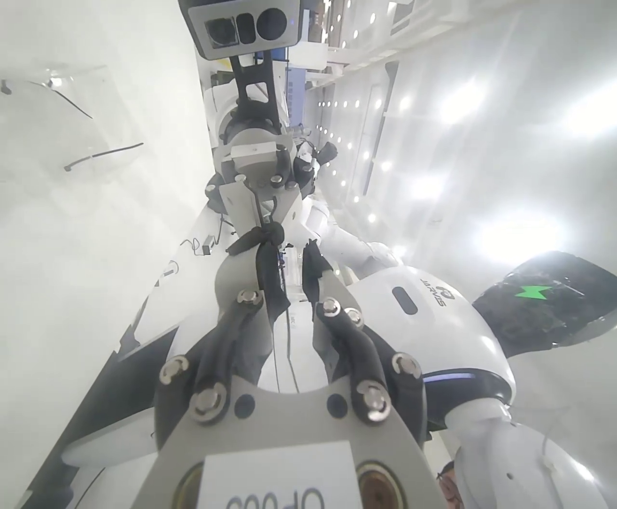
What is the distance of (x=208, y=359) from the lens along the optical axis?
6.8 cm

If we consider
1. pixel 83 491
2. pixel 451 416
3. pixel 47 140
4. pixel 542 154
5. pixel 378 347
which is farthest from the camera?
pixel 542 154

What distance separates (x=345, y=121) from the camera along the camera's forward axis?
21.224 feet

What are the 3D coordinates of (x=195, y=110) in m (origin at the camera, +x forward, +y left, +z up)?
(0.588, 0.276, 0.388)

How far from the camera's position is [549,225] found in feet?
10.549

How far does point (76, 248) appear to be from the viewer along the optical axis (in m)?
0.246

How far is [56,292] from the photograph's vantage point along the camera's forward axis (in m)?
0.223

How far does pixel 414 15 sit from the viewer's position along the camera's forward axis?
4.037 metres

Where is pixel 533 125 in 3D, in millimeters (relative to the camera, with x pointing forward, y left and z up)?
(3251, -3577, 1922)

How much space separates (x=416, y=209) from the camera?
5020 millimetres

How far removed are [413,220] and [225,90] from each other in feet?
18.638

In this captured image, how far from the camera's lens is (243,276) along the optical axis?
108 mm

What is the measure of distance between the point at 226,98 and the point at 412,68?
642.3 centimetres

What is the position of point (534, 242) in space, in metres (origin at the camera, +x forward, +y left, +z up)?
(3.374, -3.726, 0.166)

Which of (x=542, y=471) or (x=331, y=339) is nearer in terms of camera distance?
(x=331, y=339)

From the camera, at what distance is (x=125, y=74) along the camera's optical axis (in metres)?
0.322

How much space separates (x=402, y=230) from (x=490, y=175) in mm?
1984

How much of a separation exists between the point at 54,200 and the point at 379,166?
6516mm

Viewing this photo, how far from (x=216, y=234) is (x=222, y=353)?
306.5 cm

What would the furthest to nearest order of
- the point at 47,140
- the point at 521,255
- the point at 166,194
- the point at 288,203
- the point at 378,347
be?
the point at 521,255, the point at 166,194, the point at 47,140, the point at 288,203, the point at 378,347

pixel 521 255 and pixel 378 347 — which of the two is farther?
pixel 521 255

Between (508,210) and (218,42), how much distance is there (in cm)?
503.9

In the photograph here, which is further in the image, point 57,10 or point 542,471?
point 542,471
